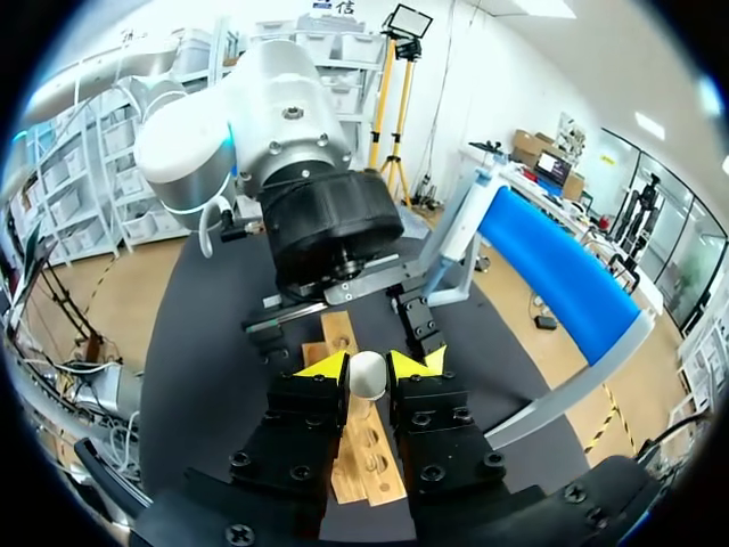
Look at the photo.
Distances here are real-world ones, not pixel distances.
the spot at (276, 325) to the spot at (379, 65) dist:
183.2 cm
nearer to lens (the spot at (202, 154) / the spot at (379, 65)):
the spot at (202, 154)
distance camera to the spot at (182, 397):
23.9 cm
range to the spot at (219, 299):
39.8 cm
